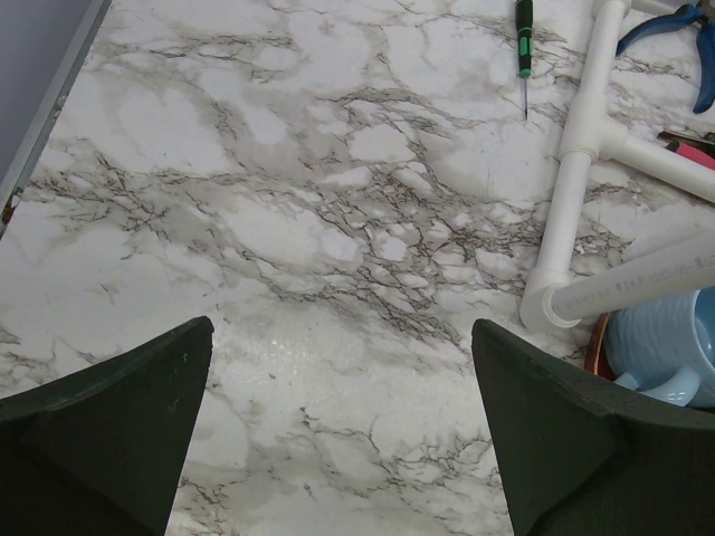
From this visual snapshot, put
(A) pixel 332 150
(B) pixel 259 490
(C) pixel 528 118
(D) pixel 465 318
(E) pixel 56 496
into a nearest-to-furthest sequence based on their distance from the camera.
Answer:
(E) pixel 56 496, (B) pixel 259 490, (D) pixel 465 318, (A) pixel 332 150, (C) pixel 528 118

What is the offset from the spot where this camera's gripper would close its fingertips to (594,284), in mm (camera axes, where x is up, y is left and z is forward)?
(12, -153, 123)

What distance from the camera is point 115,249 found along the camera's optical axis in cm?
33.5

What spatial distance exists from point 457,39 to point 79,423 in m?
0.47

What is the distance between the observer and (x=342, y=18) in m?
0.42

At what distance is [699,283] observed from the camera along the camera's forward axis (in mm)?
207

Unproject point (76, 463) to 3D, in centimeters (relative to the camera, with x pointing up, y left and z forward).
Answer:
(-3.5, 5.2, 7.9)

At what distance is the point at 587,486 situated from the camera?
0.07 meters

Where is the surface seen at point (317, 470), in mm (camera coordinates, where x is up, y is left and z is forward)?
(-141, 31, 312)

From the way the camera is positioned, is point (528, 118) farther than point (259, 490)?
Yes

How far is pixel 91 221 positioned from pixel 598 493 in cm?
37.3

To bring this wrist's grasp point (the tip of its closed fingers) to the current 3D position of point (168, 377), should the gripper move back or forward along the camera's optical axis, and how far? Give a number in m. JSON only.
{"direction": "back", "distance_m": 0.034}

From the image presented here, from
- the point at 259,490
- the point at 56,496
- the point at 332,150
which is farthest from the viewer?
the point at 332,150

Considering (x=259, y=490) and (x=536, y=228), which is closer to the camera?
(x=259, y=490)

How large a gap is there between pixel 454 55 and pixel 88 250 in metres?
0.37

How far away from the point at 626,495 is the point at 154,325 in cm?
32.3

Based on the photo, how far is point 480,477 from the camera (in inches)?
12.86

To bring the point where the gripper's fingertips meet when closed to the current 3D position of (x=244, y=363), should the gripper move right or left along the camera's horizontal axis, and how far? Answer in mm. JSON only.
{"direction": "left", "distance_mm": 80}

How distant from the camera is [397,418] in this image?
1.082ft

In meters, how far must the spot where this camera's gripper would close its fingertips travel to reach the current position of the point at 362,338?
0.20

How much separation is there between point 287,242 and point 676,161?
0.36m

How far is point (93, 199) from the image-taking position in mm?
343

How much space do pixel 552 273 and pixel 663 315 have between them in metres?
0.08

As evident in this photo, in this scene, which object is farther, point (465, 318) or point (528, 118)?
point (528, 118)

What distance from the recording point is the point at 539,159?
0.41m

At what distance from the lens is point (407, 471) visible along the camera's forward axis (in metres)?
0.32

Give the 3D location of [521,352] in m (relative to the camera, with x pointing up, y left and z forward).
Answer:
(-0.020, -0.040, 0.109)
